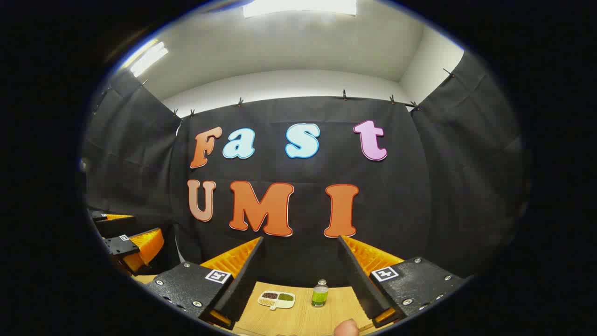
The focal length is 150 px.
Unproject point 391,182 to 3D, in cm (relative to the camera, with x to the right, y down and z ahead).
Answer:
(49.2, 6.9, 69.2)

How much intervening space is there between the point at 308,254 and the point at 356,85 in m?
2.402

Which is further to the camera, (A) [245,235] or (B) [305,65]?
(B) [305,65]

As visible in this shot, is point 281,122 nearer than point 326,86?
Yes

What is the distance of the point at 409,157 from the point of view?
715 millimetres

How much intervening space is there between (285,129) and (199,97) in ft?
7.602

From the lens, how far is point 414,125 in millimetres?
774

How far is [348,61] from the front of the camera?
1.677 meters

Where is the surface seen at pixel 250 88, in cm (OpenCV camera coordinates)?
(-74.2, -139.6, 182.4)

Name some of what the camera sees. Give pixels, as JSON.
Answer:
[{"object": "green bottle", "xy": [320, 295]}]

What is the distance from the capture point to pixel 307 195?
2.395ft

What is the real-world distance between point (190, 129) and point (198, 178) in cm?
53.6

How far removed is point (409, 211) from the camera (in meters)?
0.625

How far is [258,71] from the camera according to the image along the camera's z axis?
1.970 m

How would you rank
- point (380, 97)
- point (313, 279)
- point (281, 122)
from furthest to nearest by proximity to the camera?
point (380, 97) > point (281, 122) > point (313, 279)

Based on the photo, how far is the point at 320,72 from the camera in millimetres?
1913

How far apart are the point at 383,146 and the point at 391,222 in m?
0.482

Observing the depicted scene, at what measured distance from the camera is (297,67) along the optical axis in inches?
76.11
